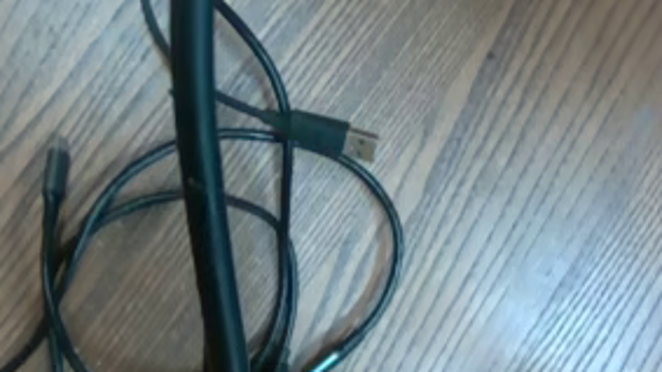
Q: distance between pixel (x=501, y=162) and pixel (x=5, y=200), in centimetres? Round it. Just the number.
Answer:
25
What's the range from the camera to pixel (x=501, y=162), in centimetres? Round it. Just the number.
Answer:
40
Is pixel (x=176, y=200) nearer the camera than pixel (x=628, y=237) is? (Y/N)
Answer:
Y.
Is it pixel (x=5, y=200) or pixel (x=471, y=214) that's closer to the camera?
Answer:
pixel (x=5, y=200)
Now find how far pixel (x=628, y=237) is from pixel (x=567, y=64). Measure in centimetres. Round it. Just the number.
Answer:
10
